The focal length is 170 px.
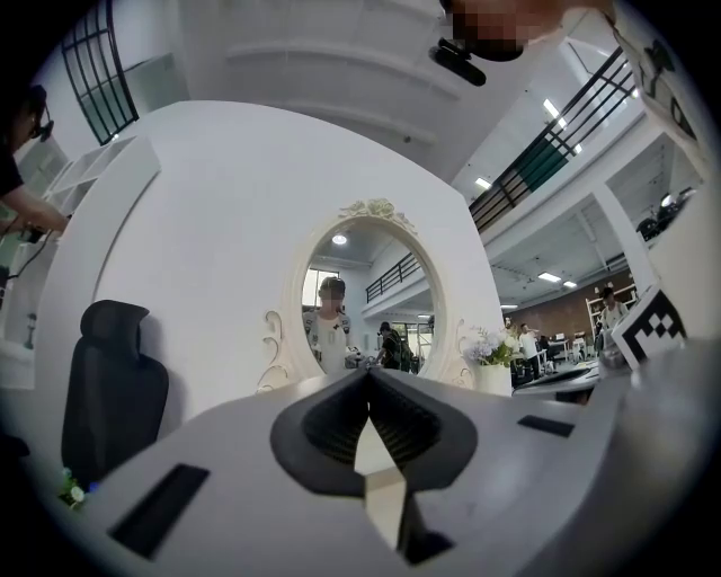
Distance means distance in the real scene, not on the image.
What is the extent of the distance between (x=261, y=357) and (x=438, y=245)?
722mm

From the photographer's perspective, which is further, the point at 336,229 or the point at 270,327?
the point at 336,229

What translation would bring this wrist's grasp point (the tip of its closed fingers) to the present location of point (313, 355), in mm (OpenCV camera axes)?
(-125, 108, 266)

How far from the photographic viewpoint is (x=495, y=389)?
493 mm

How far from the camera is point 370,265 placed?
568 millimetres

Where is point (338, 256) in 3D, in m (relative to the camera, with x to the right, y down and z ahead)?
(-0.079, -0.098, 0.530)

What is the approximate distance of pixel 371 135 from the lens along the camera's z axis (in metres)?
3.151

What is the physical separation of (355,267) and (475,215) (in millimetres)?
3395

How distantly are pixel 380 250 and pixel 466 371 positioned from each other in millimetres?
525

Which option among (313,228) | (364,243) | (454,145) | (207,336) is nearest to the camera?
(207,336)

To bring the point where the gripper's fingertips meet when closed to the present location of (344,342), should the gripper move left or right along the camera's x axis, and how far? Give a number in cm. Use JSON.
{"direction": "left", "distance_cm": 6.0}

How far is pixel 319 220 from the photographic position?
515 millimetres

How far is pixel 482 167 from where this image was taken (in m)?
3.534

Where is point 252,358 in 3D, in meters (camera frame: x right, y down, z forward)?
(-0.252, 0.164, 0.330)

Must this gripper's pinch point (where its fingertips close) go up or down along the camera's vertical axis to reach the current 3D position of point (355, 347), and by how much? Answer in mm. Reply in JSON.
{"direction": "down", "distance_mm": 113}

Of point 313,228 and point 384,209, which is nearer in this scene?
point 313,228

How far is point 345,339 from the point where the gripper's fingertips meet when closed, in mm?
356

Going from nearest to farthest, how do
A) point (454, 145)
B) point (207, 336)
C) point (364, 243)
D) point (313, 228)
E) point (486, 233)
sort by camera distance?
1. point (207, 336)
2. point (313, 228)
3. point (364, 243)
4. point (486, 233)
5. point (454, 145)

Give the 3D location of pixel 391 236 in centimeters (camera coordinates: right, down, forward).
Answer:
(10.7, -19.6, 63.0)

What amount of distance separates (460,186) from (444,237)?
504.0 cm

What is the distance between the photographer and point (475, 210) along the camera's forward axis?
109.05 inches

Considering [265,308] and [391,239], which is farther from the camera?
[391,239]

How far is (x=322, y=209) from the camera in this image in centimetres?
53.9

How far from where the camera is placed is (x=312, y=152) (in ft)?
2.231

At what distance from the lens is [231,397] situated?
284 millimetres

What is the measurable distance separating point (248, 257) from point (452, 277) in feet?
2.293

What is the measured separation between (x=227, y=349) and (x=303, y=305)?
0.214m
